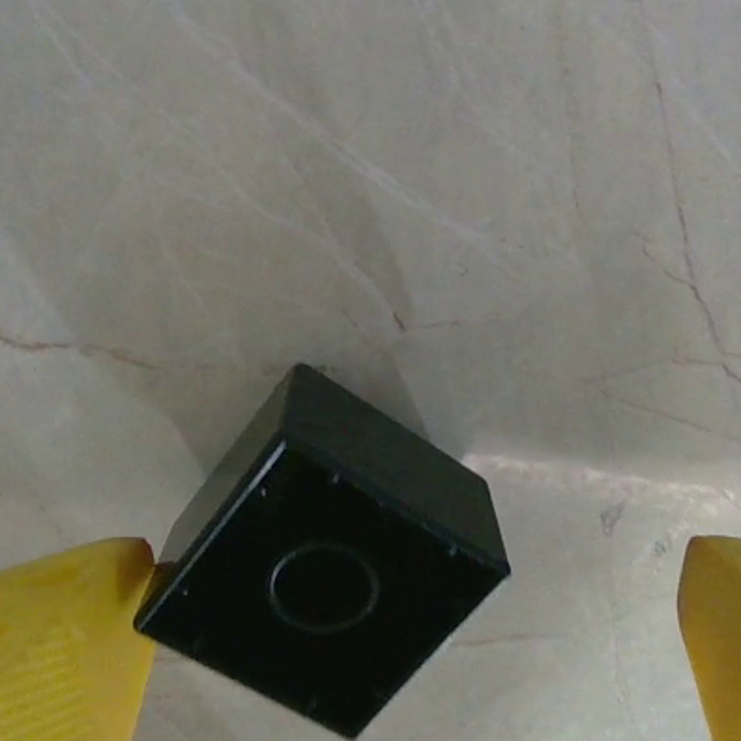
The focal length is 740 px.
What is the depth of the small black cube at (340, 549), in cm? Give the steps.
Actual size ≈ 3.6 cm
Opposite edges: (251, 688), (415, 436)
Size in the image = √((415 − 251)² + (688 − 436)²) = 301 px
Distance from the camera = focal length × actual size / size in the image = 740 × 3.6 / 301 = 8.9 cm
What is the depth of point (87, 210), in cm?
9.1
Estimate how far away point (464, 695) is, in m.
0.120
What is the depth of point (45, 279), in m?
0.094
